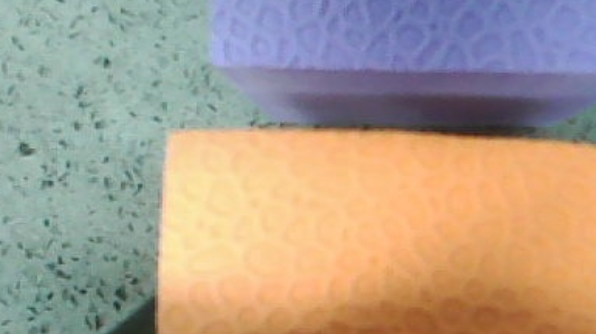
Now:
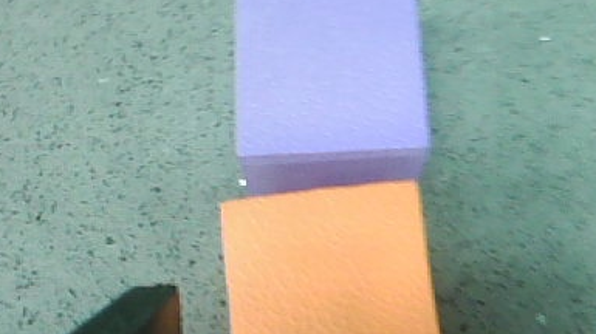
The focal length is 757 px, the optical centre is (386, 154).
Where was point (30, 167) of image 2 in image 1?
out of view
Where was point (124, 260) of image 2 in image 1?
[49, 184]
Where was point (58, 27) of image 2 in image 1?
out of view
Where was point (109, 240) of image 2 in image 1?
[23, 146]
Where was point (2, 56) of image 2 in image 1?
out of view
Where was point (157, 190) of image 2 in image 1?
[105, 63]
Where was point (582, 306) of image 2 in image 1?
out of view
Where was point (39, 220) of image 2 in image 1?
out of view
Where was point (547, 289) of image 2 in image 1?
out of view
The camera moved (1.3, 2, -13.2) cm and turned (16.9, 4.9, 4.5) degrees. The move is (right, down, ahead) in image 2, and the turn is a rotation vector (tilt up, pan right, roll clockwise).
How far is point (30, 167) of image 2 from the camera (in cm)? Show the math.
Match in image 1: out of view, so can't triangulate
Depth by eye ≈ 28.9 cm
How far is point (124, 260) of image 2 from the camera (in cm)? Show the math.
Match in image 1: (49, 184)
Lens distortion: small
Without the rotation = (49, 184) rotated by (-16.9, -4.9, -4.5) degrees = (-44, 457)
Disparity in y = 457 − 260 = 197 px
Pixels from centre = 457 − 154 = 303 px
Depth = (focal length × move down − pixels from centre × move ahead) ÷ disparity = (757 × 2 − 303 × (-13.2)) ÷ 197 = (1514 − (-3999.6)) ÷ 197 = 5513.6 ÷ 197 = 28.0 cm
